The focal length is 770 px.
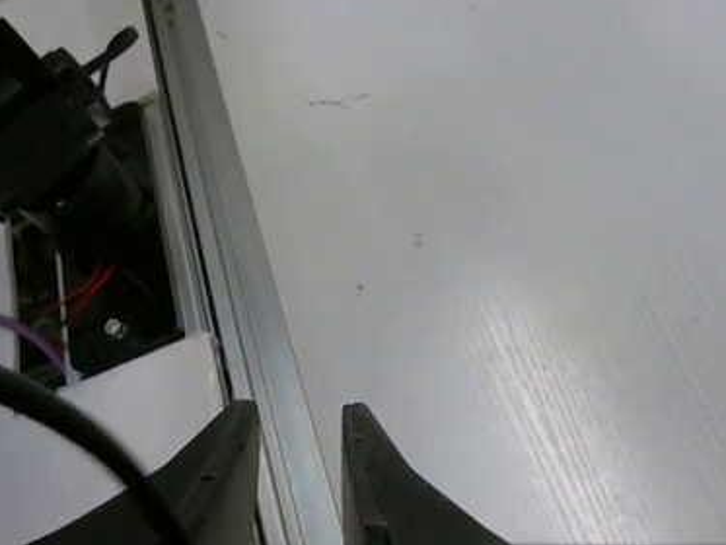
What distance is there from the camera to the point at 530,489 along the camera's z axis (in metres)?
0.334

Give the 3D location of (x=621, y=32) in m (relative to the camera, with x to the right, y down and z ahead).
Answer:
(0.148, -0.137, 0.453)

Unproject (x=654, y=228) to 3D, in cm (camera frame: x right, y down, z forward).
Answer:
(14.3, -2.1, 38.3)

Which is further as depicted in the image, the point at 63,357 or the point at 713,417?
the point at 63,357

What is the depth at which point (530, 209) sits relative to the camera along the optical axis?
0.408m

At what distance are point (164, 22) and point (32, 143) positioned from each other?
261mm

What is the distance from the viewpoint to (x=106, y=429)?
402 mm

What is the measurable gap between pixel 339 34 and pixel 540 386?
0.285m

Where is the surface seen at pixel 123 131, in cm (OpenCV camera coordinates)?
(-16.4, -9.6, 52.2)

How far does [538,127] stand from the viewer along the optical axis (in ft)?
1.427

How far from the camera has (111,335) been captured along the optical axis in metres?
0.435

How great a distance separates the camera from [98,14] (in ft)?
1.975

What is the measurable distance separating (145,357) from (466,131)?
223 millimetres

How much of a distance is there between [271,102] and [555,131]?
0.185 m

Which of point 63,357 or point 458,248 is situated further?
point 63,357

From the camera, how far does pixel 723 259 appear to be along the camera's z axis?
1.197 feet

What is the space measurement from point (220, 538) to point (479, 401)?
0.871ft

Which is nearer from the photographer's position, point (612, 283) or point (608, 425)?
point (608, 425)

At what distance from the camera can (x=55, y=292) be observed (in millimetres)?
471

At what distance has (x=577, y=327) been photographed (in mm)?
367

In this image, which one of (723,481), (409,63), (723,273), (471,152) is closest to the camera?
(723,481)

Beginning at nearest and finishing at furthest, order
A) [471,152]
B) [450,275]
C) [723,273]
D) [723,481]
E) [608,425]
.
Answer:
[723,481]
[608,425]
[723,273]
[450,275]
[471,152]

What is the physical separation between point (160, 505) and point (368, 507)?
0.99 inches
